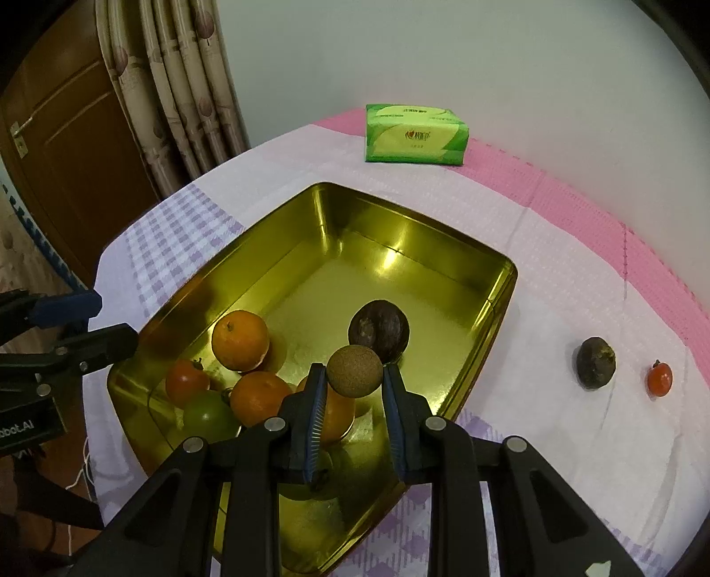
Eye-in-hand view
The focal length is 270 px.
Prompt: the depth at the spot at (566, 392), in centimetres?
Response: 15 cm

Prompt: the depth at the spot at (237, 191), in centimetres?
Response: 31 cm

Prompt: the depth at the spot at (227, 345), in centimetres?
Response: 16 cm

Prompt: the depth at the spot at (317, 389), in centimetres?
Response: 10 cm

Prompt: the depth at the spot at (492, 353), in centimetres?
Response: 17 cm

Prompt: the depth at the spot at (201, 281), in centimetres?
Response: 17 cm

